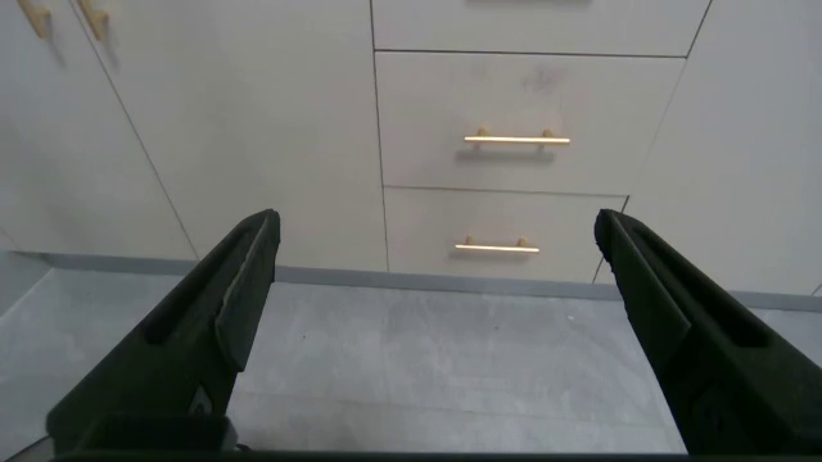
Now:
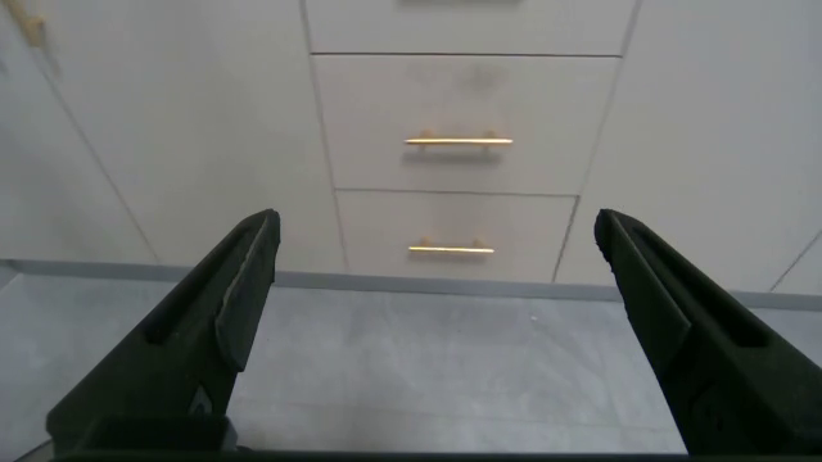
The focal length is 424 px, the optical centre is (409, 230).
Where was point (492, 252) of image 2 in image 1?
[537, 251]
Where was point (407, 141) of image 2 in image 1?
[464, 139]
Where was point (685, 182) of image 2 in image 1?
[734, 186]
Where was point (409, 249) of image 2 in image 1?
[454, 247]
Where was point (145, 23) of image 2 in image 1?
[210, 15]
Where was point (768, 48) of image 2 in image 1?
out of view
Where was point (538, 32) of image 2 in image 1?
[606, 33]
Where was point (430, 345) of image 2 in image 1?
[470, 344]
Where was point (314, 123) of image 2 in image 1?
[369, 119]
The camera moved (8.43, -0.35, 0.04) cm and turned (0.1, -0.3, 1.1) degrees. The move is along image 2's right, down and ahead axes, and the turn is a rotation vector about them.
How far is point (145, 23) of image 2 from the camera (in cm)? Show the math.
Match in image 1: (210, 15)
Lens distortion: small
Without the rotation = (210, 15) rotated by (-0.1, 0.3, -1.1) degrees = (209, 20)
Parallax in x = 209 − 145 = 64 px
Pixels from centre = 209 − 409 = -200 px
Depth = (focal length × move right − pixels from centre × move ahead) / parallax = (424 × 8.43 − (-200) × 0.04) / 64 = (3574.32 − (-8)) / 64 = 3582.32 / 64 = 56.0 cm
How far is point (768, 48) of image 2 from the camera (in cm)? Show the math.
Match in image 1: out of view, so can't triangulate
Estimated depth ≈ 51.6 cm
